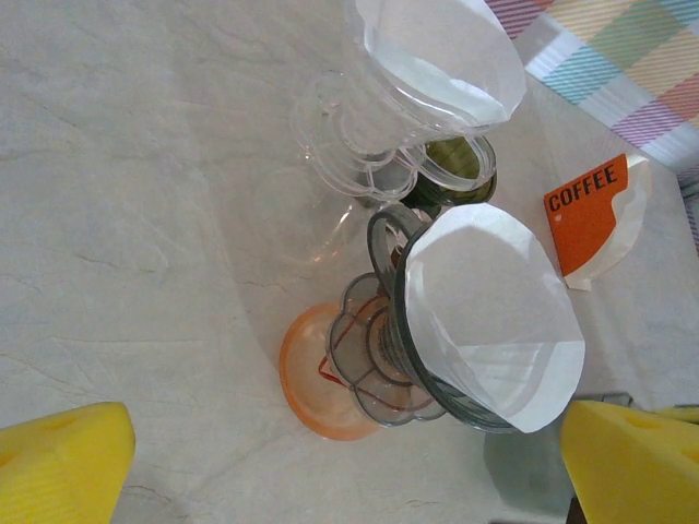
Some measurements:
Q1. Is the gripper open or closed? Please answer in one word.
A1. Open

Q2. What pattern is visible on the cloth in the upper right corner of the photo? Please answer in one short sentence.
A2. The cloth has a multicoloured checked pattern.

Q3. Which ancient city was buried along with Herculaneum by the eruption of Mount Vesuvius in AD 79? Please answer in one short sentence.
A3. The city of Pompeii was buried by that eruption.

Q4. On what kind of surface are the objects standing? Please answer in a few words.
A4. A pale, creased covering

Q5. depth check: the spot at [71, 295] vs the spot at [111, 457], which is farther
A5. the spot at [71, 295]

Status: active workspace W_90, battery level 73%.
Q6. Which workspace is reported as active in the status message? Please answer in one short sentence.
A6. The active workspace is W_90.

